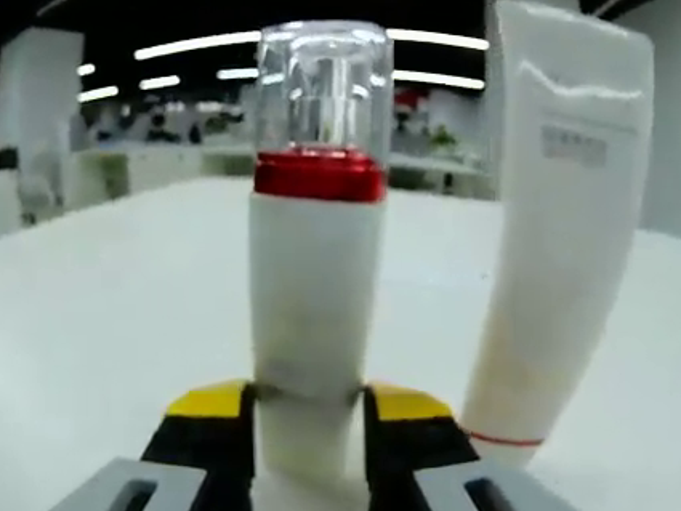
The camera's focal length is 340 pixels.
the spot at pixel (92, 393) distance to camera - 0.14 m
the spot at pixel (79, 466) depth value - 0.10 m
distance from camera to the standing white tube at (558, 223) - 0.09 m
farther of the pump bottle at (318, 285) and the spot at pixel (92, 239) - the spot at pixel (92, 239)
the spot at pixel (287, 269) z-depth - 0.10 m
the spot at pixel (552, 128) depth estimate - 0.08 m
